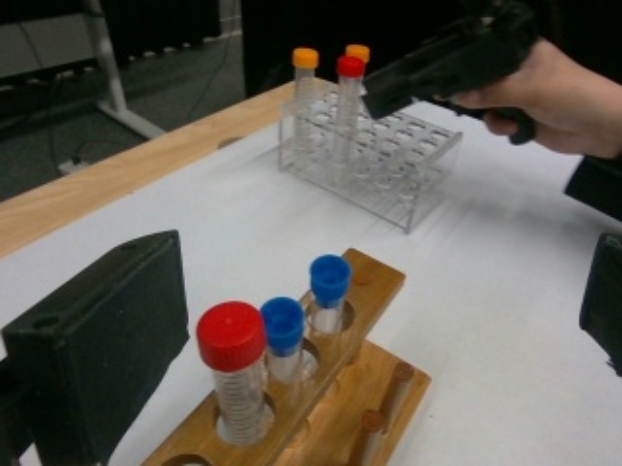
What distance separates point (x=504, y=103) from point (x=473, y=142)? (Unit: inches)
About 8.3in
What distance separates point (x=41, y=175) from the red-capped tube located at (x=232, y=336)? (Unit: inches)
About 63.5in
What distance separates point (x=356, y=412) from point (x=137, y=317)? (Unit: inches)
About 7.5in
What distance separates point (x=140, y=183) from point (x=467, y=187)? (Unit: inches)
About 13.4in
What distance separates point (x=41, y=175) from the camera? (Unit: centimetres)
About 147.1cm
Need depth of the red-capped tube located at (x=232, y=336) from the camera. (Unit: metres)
About 0.130m
